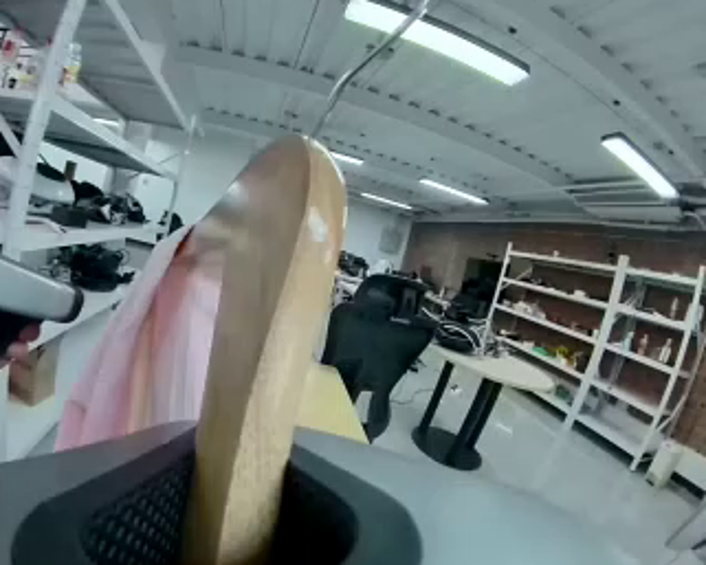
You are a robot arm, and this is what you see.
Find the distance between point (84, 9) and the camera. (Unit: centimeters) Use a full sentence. Seen from the camera, point (84, 9) lies at a depth of 65.7 centimeters.
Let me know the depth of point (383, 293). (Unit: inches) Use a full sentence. The distance from the camera to point (383, 293) is 56.3 inches.
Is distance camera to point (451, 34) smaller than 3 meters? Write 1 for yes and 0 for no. 1
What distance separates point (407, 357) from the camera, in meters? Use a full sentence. The z-distance from the camera to point (407, 357) is 1.567 meters.
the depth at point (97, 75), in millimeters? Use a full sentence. In this image, the depth of point (97, 75) is roughly 1234 millimeters.
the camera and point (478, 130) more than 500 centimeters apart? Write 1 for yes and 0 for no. 0
